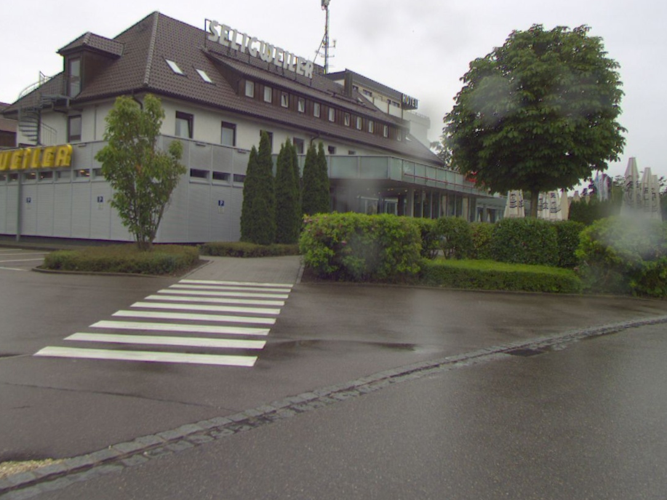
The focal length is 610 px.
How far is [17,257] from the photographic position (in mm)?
16478

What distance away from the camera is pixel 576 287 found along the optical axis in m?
13.7

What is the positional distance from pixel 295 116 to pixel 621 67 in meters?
19.0

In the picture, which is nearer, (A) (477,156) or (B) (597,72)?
(B) (597,72)

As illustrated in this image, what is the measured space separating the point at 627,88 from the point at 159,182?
533 inches

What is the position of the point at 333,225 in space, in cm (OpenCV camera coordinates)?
(-2, -54, 1369)

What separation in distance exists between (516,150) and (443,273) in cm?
757

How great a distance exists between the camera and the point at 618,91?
2023 centimetres

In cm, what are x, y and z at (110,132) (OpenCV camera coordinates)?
(-545, -276, 1426)

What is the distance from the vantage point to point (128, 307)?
915 cm

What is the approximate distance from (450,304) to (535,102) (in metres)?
9.91

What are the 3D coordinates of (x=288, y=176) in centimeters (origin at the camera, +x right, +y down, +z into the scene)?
(-163, -252, 2162)

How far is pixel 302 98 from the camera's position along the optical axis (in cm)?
3674

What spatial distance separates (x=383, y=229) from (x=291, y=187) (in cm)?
866

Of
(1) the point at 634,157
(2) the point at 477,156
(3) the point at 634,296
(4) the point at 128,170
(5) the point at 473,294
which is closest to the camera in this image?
(5) the point at 473,294

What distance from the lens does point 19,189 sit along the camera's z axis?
24.1m

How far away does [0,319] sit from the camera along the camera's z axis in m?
7.73

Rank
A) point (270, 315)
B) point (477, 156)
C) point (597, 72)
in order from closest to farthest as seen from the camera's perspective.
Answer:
point (270, 315) → point (597, 72) → point (477, 156)

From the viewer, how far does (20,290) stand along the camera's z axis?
10.1 metres

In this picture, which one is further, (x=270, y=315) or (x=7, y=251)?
(x=7, y=251)

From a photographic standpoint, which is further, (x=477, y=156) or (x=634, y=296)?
(x=477, y=156)

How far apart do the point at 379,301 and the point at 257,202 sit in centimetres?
965

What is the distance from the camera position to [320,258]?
13314 millimetres
